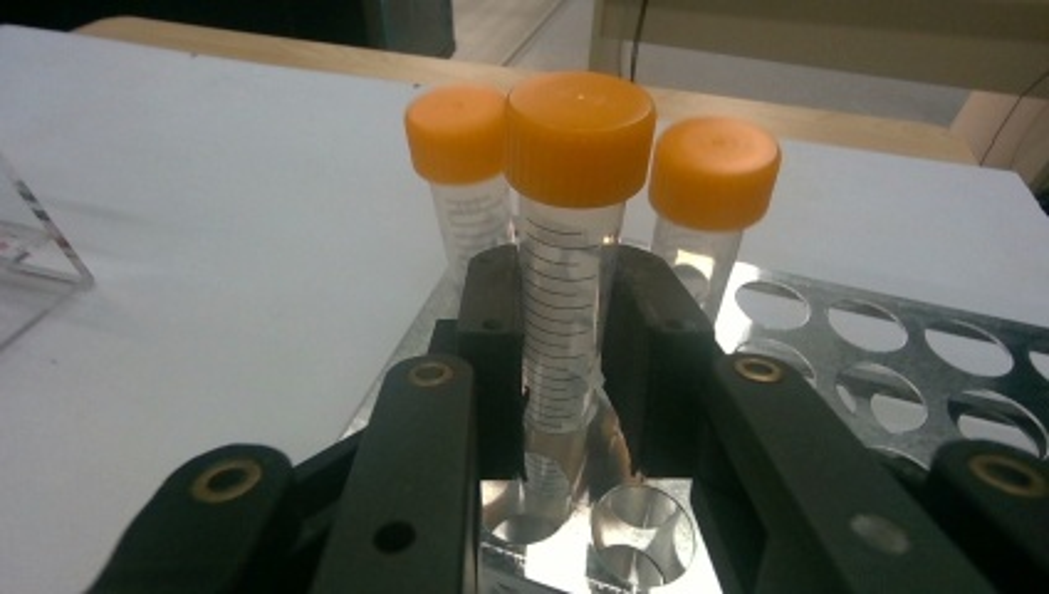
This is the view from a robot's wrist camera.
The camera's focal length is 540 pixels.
Query: For a time-of-flight sensor at the lens, would the orange cap at (580, 115) or the orange-capped tube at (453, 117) return its echo later? Answer the orange cap at (580, 115) or the orange-capped tube.
Result: the orange-capped tube
Query: If a sonar at the camera pinged, whose echo would come back last, the orange cap at (580, 115) or the orange-capped tube?
Result: the orange-capped tube
